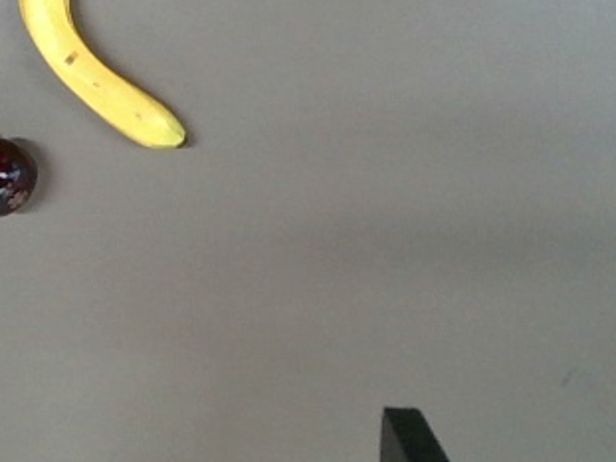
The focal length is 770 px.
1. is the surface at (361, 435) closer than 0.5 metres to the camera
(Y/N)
N.
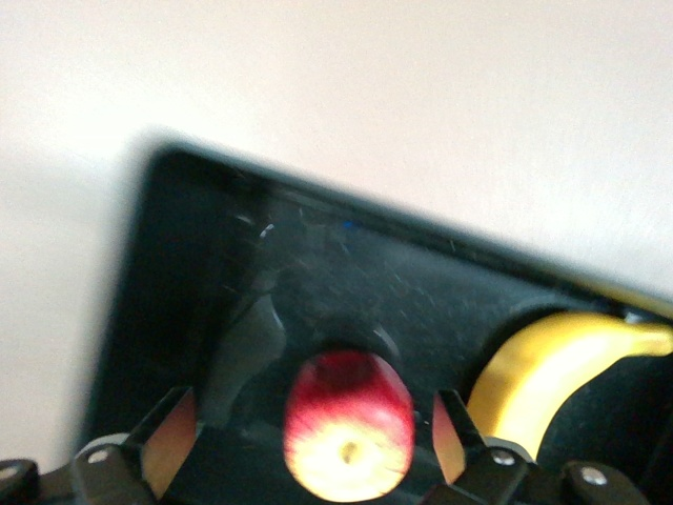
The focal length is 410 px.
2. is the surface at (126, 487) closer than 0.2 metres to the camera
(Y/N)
Y.
